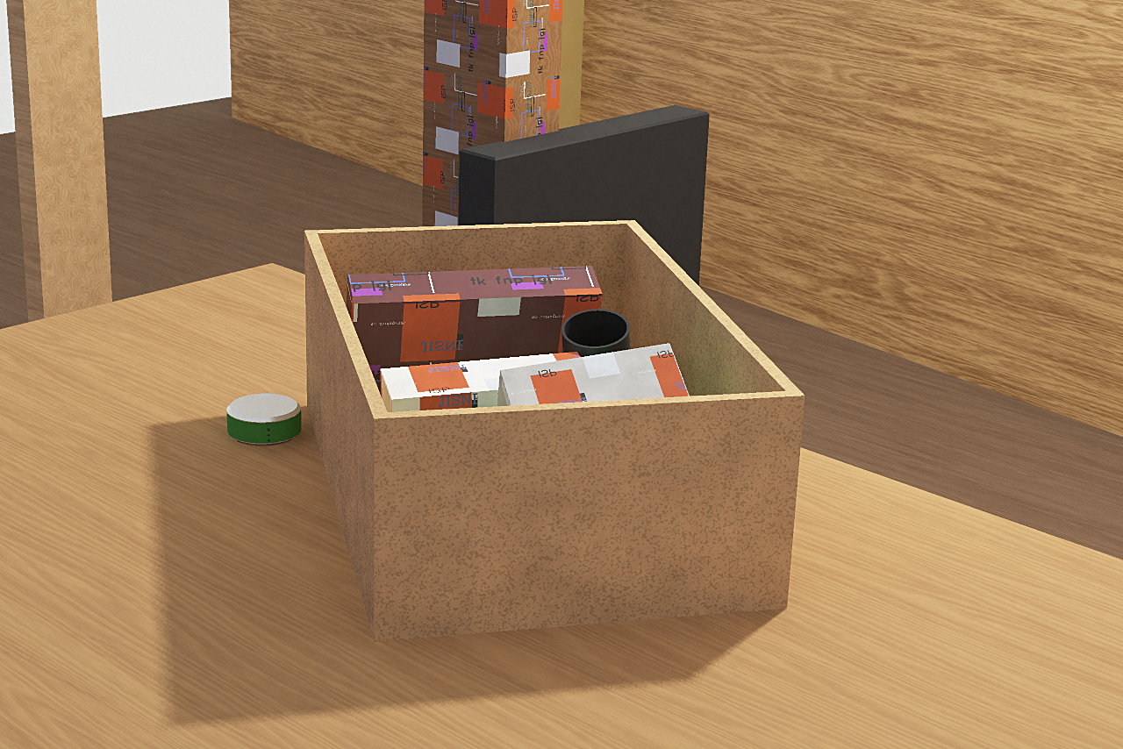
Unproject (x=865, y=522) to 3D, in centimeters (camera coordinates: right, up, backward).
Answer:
(32.5, -15.8, -199.9)

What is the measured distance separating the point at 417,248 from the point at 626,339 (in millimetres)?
364

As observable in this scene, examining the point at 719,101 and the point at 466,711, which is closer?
the point at 466,711

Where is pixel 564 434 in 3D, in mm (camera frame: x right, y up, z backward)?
(3, -54, -1688)

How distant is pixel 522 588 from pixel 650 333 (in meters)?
0.530

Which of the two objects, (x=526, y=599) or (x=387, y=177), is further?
(x=387, y=177)

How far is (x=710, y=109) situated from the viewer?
5.103 meters

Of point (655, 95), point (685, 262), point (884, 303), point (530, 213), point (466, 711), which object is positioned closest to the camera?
point (466, 711)

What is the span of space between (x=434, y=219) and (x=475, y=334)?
1.406 m

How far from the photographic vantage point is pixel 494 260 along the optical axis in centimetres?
223.9

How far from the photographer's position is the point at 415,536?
5.541 feet

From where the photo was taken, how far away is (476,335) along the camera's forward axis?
82.30 inches

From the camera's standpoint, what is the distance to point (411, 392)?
6.093 feet

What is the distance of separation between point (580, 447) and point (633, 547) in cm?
11.8

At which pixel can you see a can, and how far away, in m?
(263, 419), 2.128 m

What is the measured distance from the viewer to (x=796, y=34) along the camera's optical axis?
4.810 meters

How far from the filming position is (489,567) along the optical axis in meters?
1.717

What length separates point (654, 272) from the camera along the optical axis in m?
2.154
